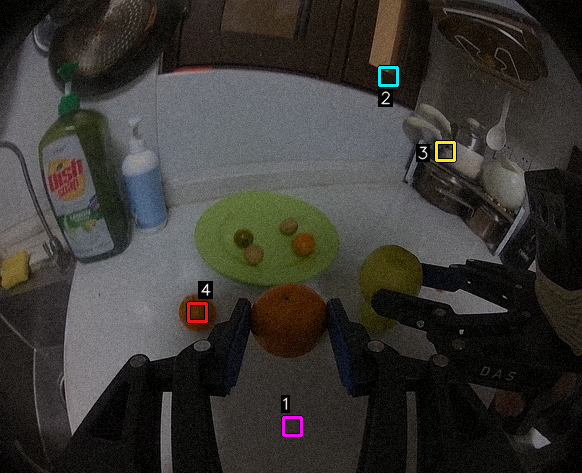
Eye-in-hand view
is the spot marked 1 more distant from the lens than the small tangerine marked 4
no
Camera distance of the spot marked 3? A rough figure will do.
about 52 cm
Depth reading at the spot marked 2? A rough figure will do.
about 46 cm
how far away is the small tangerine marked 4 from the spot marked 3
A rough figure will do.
about 75 cm
